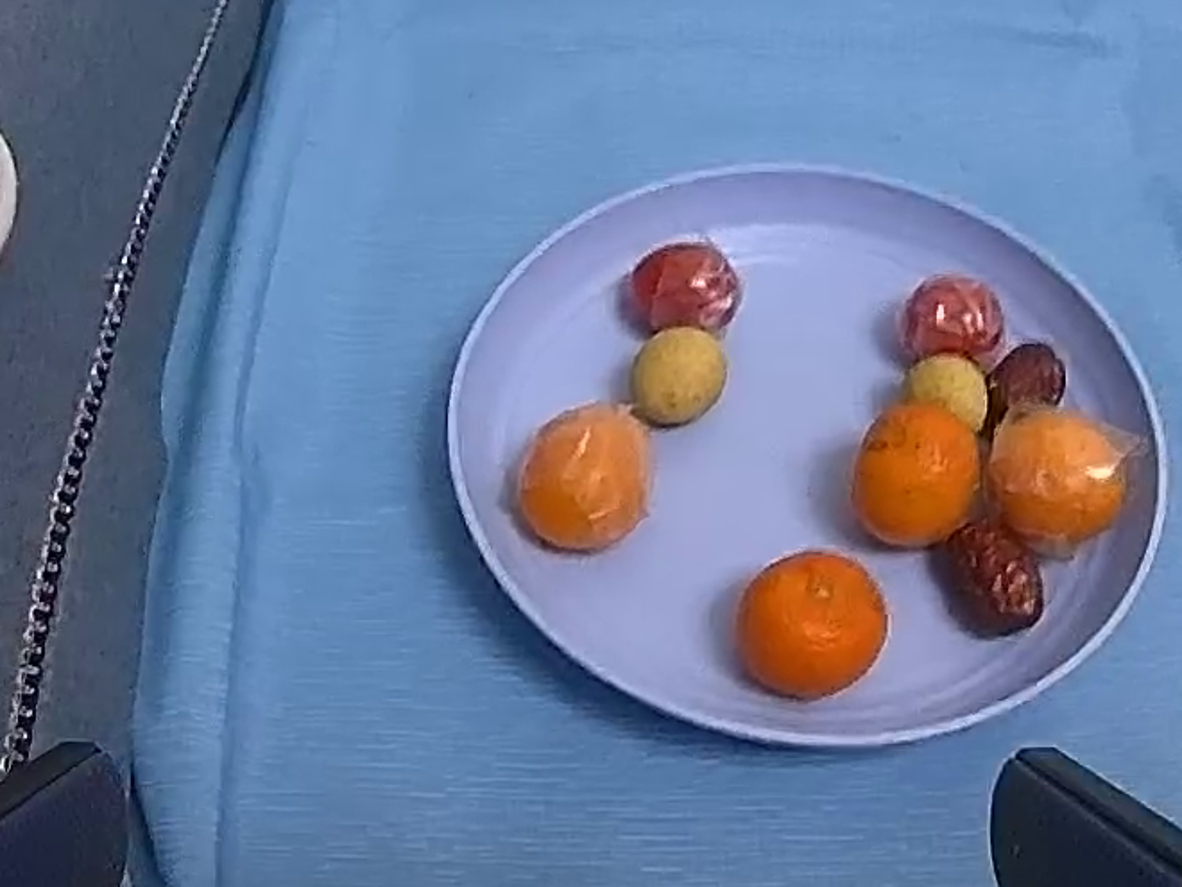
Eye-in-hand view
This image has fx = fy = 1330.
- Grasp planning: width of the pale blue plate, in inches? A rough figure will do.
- approx. 8 inches
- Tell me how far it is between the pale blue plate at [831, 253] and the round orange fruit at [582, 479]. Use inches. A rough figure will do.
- approx. 5 inches
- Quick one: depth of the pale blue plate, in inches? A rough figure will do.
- approx. 17 inches
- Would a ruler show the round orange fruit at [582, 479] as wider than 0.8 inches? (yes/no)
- yes
